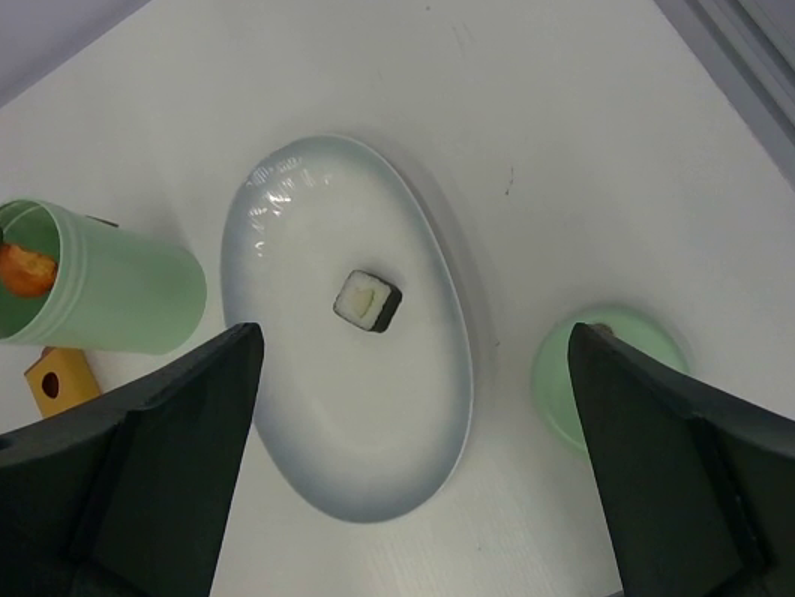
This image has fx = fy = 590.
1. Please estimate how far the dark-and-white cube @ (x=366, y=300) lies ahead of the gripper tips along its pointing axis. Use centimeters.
Close to 19.2 cm.
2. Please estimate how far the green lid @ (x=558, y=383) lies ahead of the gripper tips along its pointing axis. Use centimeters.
Close to 11.9 cm.
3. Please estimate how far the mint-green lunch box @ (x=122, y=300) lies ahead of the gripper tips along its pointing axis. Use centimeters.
Close to 18.8 cm.
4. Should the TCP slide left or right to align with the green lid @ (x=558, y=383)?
right
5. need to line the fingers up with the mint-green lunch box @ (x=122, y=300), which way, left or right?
The mint-green lunch box @ (x=122, y=300)? left.
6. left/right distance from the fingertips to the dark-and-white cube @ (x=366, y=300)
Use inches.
1.5 in left to line up with the dark-and-white cube @ (x=366, y=300).
